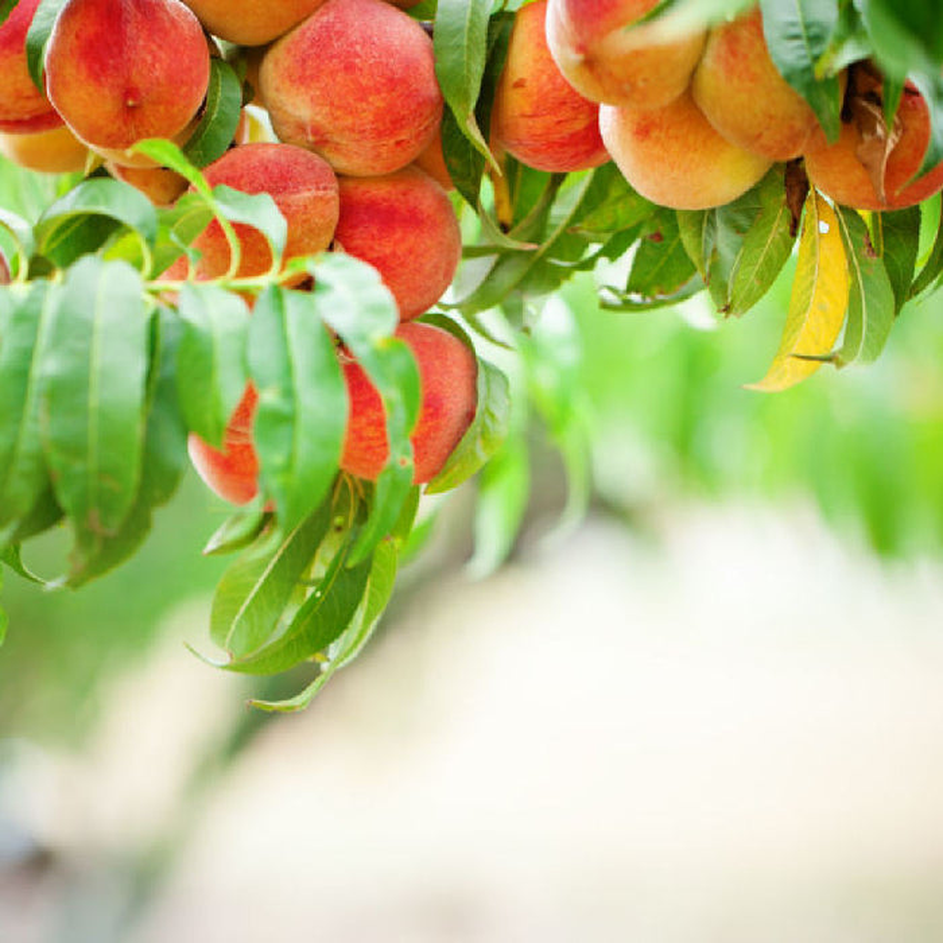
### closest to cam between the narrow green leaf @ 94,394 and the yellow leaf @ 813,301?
the narrow green leaf

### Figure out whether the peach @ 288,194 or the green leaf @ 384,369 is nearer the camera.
the green leaf

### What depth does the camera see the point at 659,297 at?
approx. 92cm

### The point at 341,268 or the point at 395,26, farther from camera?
the point at 395,26

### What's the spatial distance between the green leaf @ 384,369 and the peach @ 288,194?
approx. 17cm

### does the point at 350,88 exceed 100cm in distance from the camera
no

